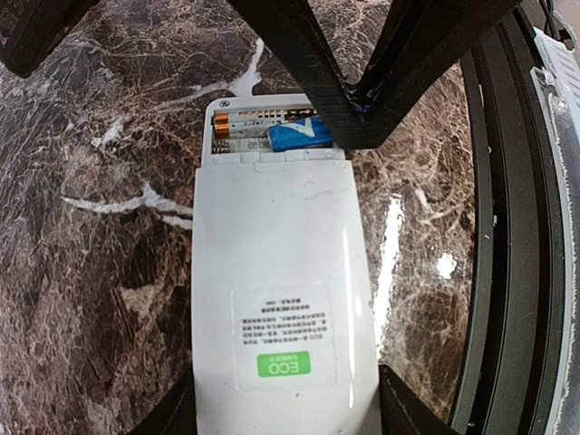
[request] Please compute the straight-line distance between the white remote at x=277, y=308 and the tabletop at x=91, y=182. Roughly is fine.
[reply] 10 cm.
[request] Camera-to-tabletop at x=91, y=182 range? Roughly is fine.
[reply] 12 cm.
[request] Guess how far the white remote at x=277, y=308 is from the lens. Roughly is fine.
[reply] 9 cm.
[request] For this image, determine the depth of the spot at pixel x=353, y=329. Roughly is fine.
[reply] 8 cm.
[request] Depth reading at the spot at pixel x=47, y=384? Roughly is fine.
[reply] 9 cm.
